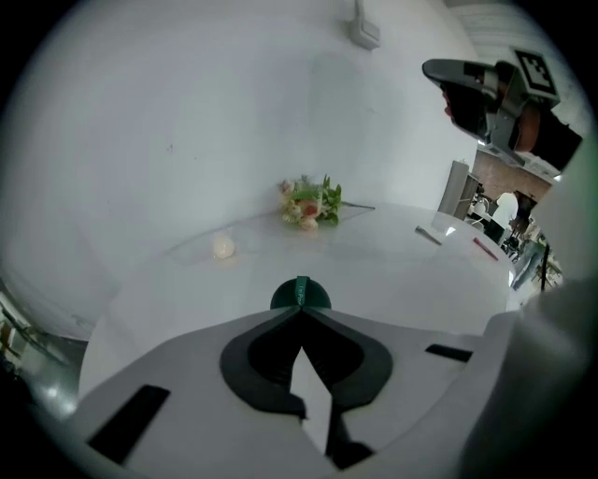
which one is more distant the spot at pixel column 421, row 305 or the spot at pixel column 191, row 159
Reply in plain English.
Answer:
The spot at pixel column 191, row 159 is more distant.
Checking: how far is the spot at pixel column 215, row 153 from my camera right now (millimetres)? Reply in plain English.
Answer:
Its depth is about 269 mm.
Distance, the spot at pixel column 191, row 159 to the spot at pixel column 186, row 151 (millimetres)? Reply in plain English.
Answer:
I'd say 23 mm.
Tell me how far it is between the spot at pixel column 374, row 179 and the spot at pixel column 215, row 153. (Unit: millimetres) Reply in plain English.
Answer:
Roughly 518 mm in a straight line.
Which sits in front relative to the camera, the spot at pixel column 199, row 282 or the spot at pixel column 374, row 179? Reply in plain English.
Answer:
The spot at pixel column 199, row 282, it seems.
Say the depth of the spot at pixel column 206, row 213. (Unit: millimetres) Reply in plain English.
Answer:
I'd say 332 mm.
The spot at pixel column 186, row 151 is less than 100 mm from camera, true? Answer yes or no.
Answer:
no
